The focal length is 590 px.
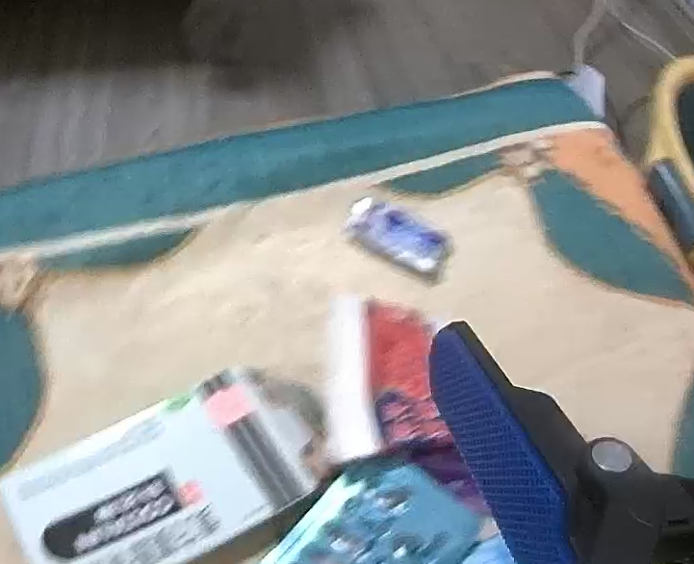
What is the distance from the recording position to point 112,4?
76.6 centimetres

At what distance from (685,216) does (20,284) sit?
16.04 inches

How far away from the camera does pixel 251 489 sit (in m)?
0.25

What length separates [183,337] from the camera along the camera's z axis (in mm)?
296

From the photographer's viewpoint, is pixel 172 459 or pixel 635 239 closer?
pixel 172 459

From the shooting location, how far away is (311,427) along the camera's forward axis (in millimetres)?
286

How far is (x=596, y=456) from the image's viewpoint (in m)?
0.08

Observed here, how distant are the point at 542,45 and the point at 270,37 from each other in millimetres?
426

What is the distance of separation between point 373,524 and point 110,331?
0.16 m

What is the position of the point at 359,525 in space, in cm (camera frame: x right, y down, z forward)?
(1.0, 10.6, 24.6)

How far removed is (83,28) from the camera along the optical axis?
2.400ft

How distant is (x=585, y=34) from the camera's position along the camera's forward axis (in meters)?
0.88

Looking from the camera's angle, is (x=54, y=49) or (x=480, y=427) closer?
(x=480, y=427)

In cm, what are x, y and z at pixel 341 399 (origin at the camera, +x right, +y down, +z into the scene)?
(-0.1, 5.4, 26.8)

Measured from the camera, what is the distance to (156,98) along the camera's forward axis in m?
0.68

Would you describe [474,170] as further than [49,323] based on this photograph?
Yes

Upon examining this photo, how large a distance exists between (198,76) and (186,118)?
0.256 ft
